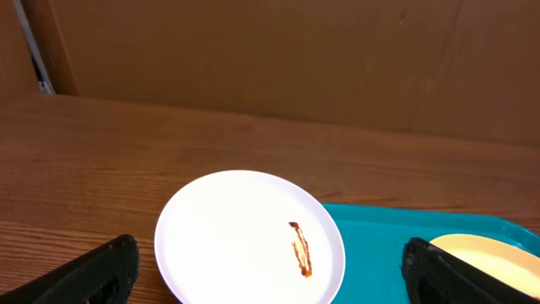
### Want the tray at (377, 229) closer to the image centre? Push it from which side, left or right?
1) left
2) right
2) right

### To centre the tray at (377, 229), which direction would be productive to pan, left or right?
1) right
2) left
1) right

